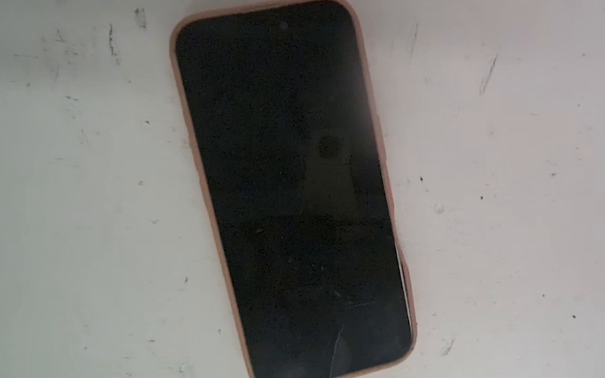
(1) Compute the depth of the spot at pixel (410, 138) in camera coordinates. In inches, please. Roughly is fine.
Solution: 8 in
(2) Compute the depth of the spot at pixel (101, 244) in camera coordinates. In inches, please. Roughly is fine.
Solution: 8 in
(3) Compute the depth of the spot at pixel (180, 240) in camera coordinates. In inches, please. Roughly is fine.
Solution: 8 in
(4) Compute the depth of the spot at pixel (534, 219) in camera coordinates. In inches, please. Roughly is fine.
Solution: 8 in
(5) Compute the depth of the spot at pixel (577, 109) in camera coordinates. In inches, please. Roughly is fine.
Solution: 8 in
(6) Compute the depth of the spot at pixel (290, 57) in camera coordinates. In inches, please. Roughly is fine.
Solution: 8 in
